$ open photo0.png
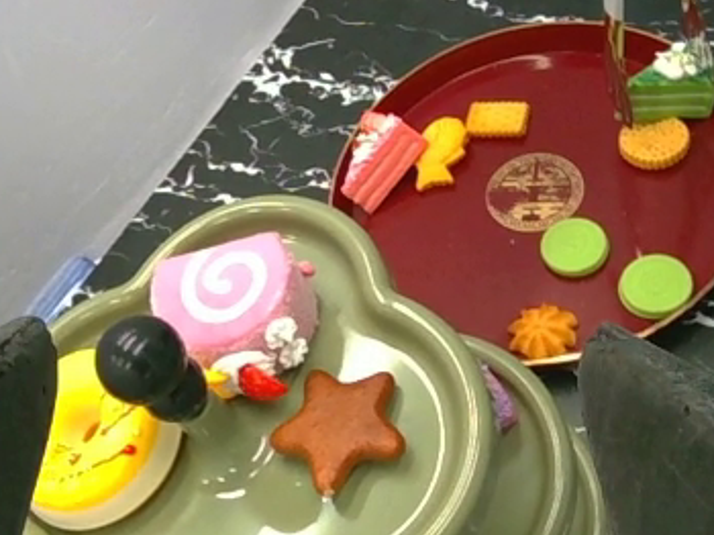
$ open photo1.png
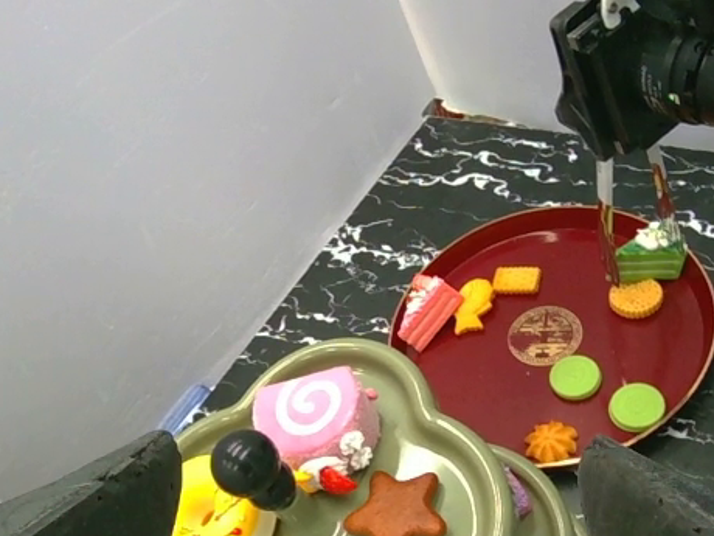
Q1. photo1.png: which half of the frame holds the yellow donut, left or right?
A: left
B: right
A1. A

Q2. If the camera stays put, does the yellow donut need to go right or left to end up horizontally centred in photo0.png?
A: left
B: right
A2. B

